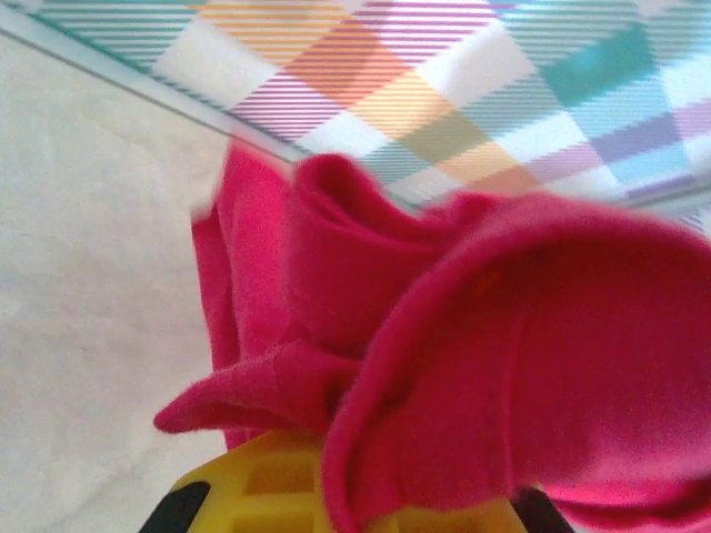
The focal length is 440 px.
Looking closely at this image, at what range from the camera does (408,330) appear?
0.062 m

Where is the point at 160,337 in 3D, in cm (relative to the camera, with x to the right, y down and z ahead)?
(-15.2, 5.6, 35.0)

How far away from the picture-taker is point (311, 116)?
1.576 ft

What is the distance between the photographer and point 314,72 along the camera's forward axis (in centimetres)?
41.5

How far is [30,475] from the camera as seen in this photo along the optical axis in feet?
0.892

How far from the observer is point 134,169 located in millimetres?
362

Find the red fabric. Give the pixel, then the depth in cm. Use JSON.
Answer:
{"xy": [501, 366], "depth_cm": 5.7}

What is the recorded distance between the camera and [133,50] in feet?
1.243

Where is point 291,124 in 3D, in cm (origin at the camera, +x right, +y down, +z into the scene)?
(-6.5, -16.3, 49.5)

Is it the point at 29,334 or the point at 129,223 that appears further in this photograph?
the point at 129,223

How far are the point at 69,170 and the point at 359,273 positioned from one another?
0.336 meters

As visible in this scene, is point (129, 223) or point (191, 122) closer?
point (129, 223)

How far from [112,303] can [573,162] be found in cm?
58.7

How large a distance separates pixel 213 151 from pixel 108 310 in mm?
184

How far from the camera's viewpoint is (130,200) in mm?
355

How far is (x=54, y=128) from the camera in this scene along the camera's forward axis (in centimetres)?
32.2

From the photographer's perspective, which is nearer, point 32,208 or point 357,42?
point 32,208

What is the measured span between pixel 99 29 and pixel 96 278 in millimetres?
208
